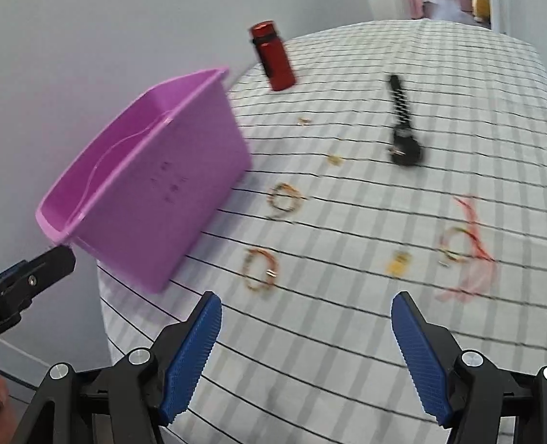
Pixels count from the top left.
What depth does the camera see the black wristwatch at in inches? It may not be in the frame, in which case answer "absent".
14.5
